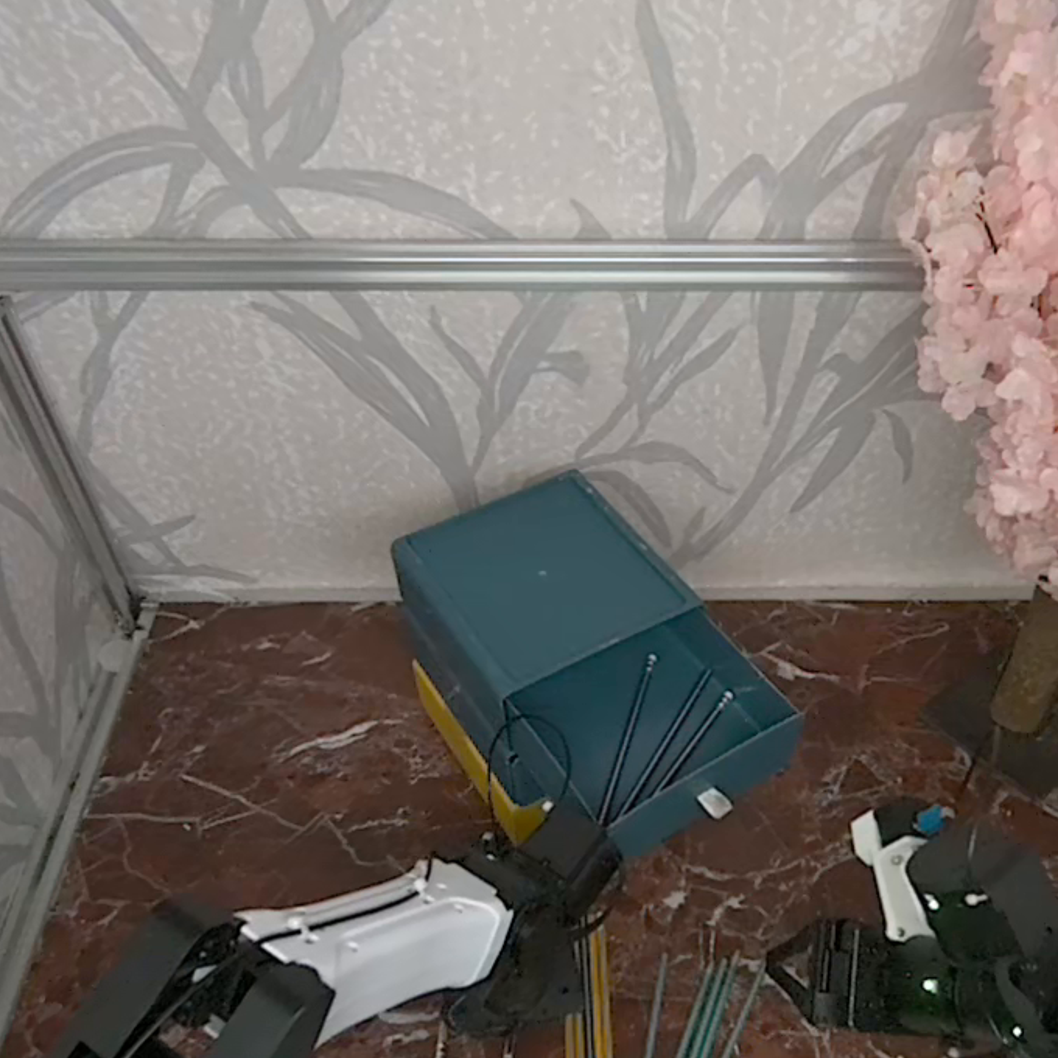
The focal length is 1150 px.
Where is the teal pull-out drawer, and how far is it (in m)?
(646, 732), 0.925 m
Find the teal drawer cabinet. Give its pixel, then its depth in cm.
(507, 592), 93.5 cm
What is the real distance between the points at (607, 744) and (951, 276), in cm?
42.3
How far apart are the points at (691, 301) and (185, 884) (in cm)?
68.1
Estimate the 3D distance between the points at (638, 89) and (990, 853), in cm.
63.8
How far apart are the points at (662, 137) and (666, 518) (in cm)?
39.4
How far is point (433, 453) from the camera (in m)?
1.14
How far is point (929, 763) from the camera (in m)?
1.10
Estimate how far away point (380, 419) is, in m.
1.11
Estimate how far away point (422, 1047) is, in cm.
91.7
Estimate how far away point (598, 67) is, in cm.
86.3
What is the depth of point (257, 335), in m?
1.03
